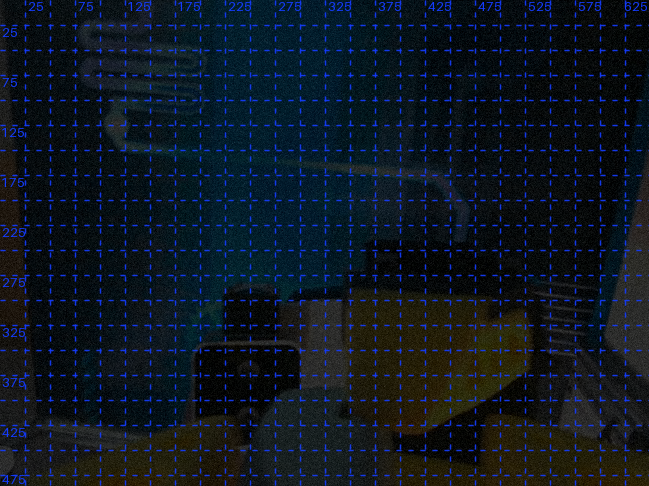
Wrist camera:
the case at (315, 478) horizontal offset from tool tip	left 0.8 cm
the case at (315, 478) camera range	8.0 cm
